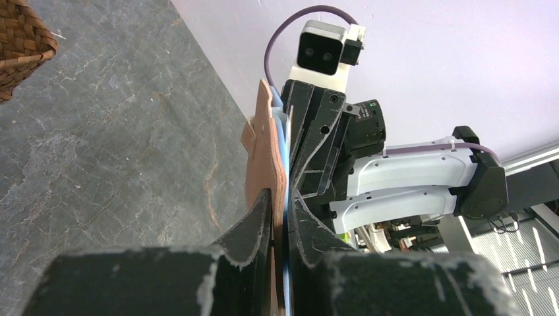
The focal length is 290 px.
> Depth order question: does the point at x=337, y=196 come after the card holder located at x=263, y=145 going away from the camera?
Yes
> distance camera the point at x=536, y=222
3.781 m
> How far back from the point at x=294, y=203 is the point at x=130, y=133 along the optical axis?
0.244 m
> Now determine: the point at x=146, y=87 or the point at x=539, y=255, which is farther from the camera?
The point at x=539, y=255
> How much distance lies between the point at x=337, y=196 and the card holder located at x=263, y=145, point to point?
0.279 m
> How far off is the point at x=279, y=210 from whoever took this picture?
0.108 m
